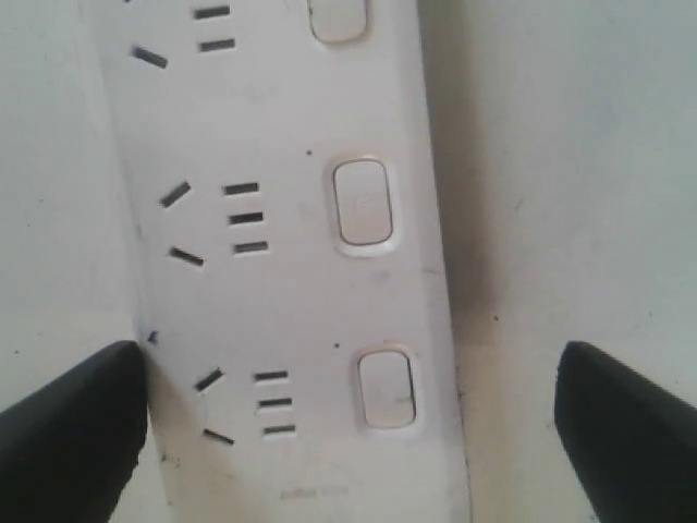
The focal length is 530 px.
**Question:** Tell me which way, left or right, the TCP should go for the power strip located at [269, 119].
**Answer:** Left.

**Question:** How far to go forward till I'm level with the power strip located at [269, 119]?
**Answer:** About 0.2 inches.

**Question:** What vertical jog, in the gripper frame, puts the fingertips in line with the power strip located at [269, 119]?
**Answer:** Up: 2.2 inches.

